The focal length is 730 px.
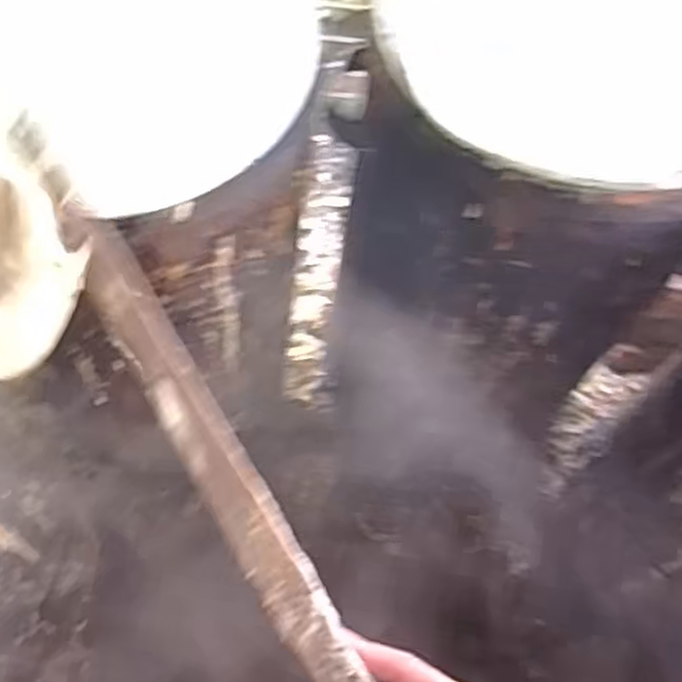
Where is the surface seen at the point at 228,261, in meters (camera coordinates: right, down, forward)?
(-0.110, -0.069, 0.692)

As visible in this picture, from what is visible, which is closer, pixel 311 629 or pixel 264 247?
pixel 311 629

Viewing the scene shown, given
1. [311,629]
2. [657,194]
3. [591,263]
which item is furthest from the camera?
[591,263]

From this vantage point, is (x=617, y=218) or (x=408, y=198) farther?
(x=408, y=198)

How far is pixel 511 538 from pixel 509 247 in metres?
0.659

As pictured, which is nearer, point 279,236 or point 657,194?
point 657,194

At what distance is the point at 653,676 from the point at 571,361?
0.505 metres

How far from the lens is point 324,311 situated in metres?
1.261

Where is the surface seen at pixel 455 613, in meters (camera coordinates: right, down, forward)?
(0.196, 0.483, 1.267)

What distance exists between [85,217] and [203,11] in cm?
56.7

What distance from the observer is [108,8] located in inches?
31.43

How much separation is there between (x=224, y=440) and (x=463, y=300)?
0.529 meters

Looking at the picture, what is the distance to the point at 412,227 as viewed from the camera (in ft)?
2.603

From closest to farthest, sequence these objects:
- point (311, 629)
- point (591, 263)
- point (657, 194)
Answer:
point (311, 629)
point (657, 194)
point (591, 263)

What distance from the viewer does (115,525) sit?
1.138 m

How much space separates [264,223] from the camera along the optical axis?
0.716 meters

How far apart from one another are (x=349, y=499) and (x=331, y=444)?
4.77 inches

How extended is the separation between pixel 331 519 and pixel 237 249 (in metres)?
0.722

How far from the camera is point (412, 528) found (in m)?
1.288

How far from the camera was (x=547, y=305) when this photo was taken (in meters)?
0.787

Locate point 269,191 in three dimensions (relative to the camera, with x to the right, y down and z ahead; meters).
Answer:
(-0.071, -0.127, 0.687)

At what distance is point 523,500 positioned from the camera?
3.951ft

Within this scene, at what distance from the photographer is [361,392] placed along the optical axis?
1269 mm
